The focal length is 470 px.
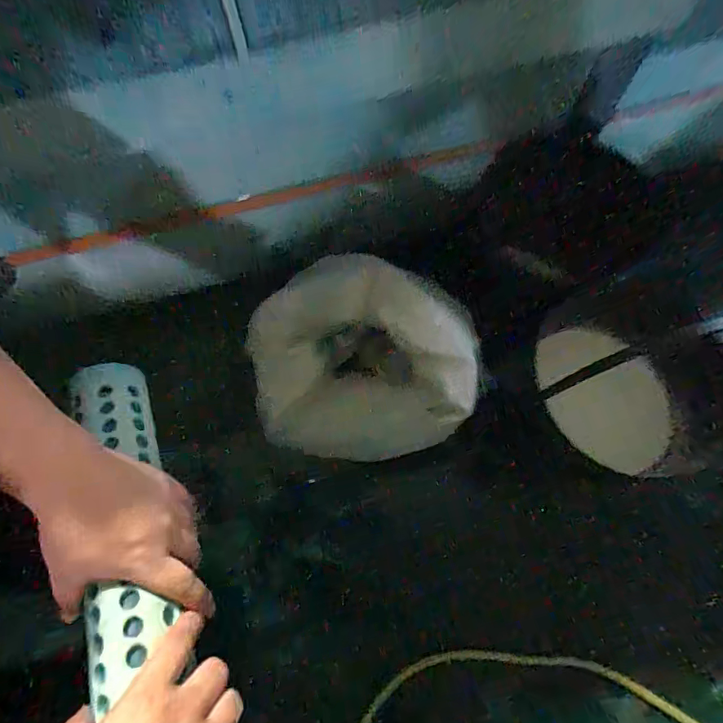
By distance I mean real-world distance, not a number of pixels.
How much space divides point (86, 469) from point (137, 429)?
0.11 meters

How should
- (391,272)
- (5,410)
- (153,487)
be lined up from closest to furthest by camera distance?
(5,410) < (153,487) < (391,272)

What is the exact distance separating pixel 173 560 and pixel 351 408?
41.4cm

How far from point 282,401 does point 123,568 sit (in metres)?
0.43

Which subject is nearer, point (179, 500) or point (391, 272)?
point (179, 500)

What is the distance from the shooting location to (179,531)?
1.264 ft

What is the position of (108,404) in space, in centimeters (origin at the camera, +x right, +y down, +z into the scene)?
(-24.0, 4.1, 44.3)

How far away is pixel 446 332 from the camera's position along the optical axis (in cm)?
67.2

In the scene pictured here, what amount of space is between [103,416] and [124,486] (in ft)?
0.37

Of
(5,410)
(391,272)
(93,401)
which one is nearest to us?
(5,410)

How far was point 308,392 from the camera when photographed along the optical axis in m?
0.75

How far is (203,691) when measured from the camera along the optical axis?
0.31 metres

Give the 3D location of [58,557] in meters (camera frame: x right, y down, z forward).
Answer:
(-0.214, 0.139, 0.329)

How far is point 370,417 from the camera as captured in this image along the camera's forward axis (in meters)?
0.74

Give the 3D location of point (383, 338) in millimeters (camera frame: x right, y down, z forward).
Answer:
(34, -35, 699)

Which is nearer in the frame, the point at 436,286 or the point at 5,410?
the point at 5,410

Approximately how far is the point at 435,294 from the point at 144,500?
0.44m

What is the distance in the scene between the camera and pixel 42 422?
31.2 cm

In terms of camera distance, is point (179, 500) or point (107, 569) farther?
point (179, 500)

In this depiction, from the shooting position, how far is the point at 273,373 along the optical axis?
0.74 metres

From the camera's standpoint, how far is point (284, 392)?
29.65 inches

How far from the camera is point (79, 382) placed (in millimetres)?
443

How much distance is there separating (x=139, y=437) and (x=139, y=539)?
0.394 feet
